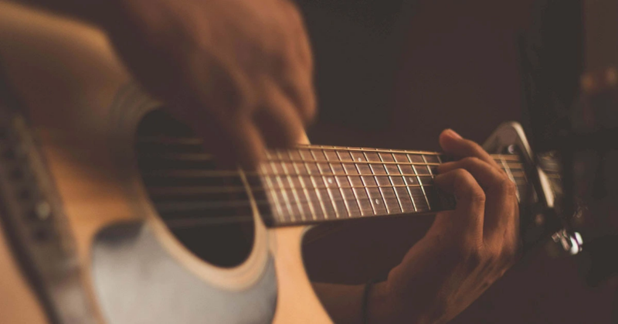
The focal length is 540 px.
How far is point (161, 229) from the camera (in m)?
0.277
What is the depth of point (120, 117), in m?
0.274
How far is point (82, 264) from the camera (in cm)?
24.5
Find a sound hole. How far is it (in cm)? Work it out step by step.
Pixel: (194, 192)
Edges: (144, 117), (242, 262)
Size in pixels = sqrt((242 - 144)**2 + (262 - 117)**2) = 175 px
Real size ~ 10.0 cm
Depth = focal length * real size / size in pixels = 540 * 10.0 / 175 = 30.9 cm
